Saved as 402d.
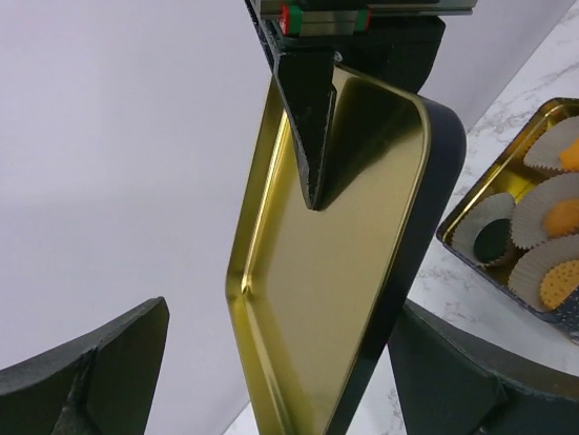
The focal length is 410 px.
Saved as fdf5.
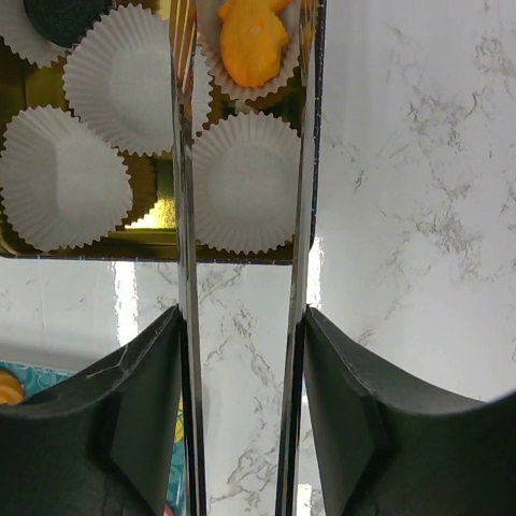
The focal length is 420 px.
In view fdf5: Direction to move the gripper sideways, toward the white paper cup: left.
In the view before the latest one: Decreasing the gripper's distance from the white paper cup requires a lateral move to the right.
